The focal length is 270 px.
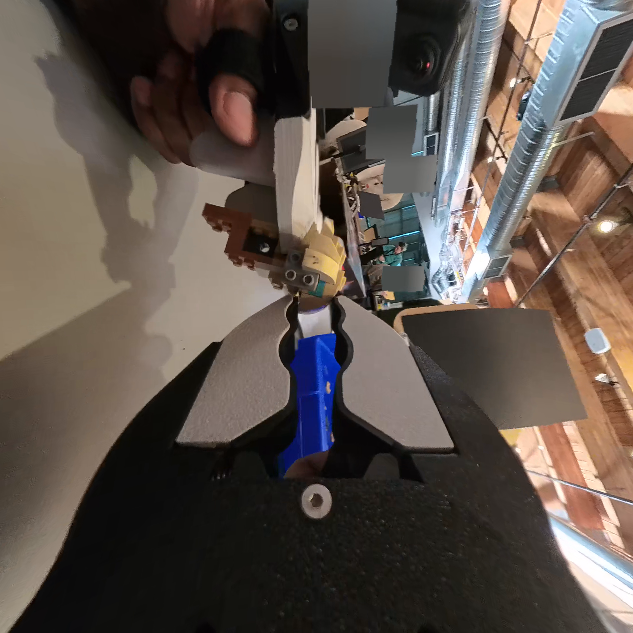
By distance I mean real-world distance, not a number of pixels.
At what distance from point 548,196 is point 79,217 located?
5.00m

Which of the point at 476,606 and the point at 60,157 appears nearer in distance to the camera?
the point at 476,606

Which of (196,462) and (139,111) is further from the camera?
(139,111)

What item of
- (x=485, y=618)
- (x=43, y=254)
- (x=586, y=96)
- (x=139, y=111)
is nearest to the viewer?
(x=485, y=618)

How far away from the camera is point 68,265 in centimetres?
12.1

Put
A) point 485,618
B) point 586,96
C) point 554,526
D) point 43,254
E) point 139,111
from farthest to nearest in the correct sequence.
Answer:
1. point 554,526
2. point 586,96
3. point 139,111
4. point 43,254
5. point 485,618

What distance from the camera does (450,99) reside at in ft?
15.88

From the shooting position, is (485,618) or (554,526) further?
(554,526)

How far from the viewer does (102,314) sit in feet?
0.43

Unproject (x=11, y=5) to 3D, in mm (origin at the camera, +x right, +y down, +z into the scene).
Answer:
(-134, -136, 117)

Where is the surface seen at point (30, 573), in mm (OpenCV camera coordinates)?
(-100, 90, 93)

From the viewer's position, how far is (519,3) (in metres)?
3.38

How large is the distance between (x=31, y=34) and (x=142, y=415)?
0.19m

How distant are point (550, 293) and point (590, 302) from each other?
4.578 feet

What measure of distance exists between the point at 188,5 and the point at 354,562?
0.21 m

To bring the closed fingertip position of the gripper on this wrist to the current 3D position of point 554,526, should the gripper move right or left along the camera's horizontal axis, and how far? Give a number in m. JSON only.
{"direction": "right", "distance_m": 3.316}

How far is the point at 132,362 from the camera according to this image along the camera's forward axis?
142 mm

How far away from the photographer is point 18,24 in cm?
11.8

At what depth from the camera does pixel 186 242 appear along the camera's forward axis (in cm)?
20.0

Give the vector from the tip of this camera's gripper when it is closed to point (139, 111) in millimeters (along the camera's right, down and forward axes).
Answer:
(-100, -108, 6)

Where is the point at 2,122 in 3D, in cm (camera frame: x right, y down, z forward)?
(-12.6, -7.8, 10.7)

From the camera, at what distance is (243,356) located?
8.8cm

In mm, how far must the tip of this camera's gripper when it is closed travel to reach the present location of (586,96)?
3386

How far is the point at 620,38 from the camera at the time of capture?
1797 mm

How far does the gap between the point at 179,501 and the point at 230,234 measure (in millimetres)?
115

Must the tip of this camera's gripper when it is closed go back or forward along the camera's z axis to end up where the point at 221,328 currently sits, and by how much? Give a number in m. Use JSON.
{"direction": "forward", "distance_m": 0.079}

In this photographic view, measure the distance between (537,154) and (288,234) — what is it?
3758 millimetres
